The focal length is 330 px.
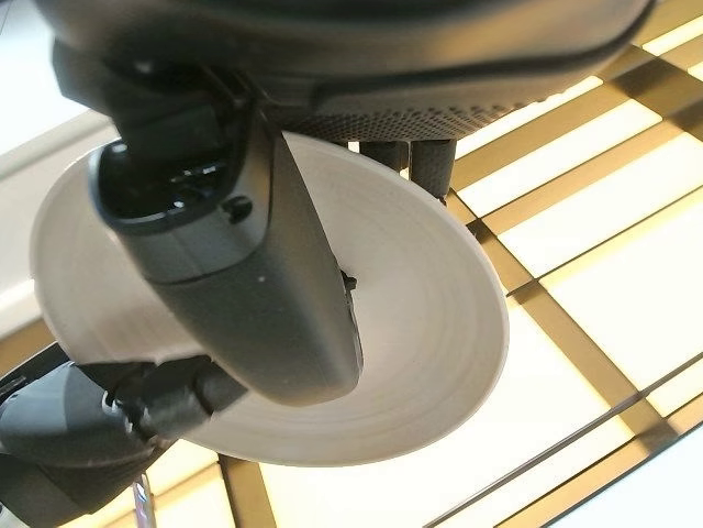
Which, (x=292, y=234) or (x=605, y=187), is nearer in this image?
(x=292, y=234)

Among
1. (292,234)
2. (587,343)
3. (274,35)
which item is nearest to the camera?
(274,35)

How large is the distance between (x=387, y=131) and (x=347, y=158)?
0.068ft

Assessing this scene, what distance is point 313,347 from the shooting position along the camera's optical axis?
0.247ft

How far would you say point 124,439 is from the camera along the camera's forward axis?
136 millimetres

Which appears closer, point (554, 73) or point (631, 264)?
point (554, 73)

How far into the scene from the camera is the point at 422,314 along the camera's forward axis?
0.141m

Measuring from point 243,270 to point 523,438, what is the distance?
694 millimetres

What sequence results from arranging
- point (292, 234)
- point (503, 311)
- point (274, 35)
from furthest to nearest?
point (503, 311)
point (292, 234)
point (274, 35)

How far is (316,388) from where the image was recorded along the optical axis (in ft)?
0.283

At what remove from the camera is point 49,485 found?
0.495ft

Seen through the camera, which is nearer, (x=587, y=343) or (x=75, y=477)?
(x=75, y=477)

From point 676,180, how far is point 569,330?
0.498 metres

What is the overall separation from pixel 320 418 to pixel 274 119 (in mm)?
162

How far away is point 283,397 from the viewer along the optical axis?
86mm

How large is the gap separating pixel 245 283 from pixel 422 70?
4.4cm

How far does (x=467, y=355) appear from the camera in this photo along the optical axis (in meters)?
0.138

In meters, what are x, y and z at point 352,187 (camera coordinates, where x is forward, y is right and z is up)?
(0.106, 0.001, 0.028)

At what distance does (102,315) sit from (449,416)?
0.539 feet

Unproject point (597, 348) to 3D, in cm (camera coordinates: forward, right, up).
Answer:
(65.5, 49.1, -14.1)

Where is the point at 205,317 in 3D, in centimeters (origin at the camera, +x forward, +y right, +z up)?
(6.3, -2.7, -0.8)

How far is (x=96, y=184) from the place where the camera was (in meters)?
0.053

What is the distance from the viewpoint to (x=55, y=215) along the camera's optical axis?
0.384ft
